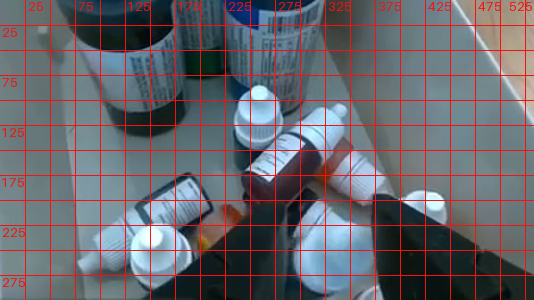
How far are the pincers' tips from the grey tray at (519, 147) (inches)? 2.1
